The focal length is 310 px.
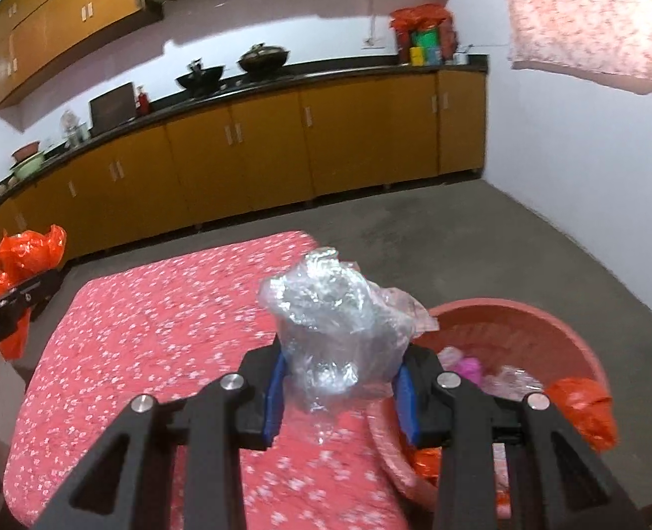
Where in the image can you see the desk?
[153, 323]

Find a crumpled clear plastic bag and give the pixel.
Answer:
(337, 323)

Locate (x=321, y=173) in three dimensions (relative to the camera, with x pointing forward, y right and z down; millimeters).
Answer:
(1674, -26, -513)

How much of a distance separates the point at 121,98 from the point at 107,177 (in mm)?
695

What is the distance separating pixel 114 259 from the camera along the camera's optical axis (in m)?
1.692

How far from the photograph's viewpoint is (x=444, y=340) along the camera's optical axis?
0.372 metres

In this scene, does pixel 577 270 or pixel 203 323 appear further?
pixel 577 270

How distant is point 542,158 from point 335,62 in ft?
4.797

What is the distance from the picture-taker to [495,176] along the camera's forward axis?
1686 millimetres

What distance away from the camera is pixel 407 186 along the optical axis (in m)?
1.847

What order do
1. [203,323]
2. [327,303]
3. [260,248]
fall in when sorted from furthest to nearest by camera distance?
[260,248], [203,323], [327,303]

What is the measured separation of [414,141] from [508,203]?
26.27 inches

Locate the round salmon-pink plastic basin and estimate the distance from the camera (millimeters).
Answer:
(516, 323), 345 millimeters

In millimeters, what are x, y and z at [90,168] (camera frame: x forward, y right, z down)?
(1375, -1431, -550)

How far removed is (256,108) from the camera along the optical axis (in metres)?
1.412

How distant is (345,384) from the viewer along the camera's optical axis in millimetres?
91

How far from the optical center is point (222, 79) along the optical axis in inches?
65.99

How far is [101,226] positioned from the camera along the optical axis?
1588 millimetres

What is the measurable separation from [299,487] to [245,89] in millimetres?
1619

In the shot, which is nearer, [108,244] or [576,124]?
[576,124]
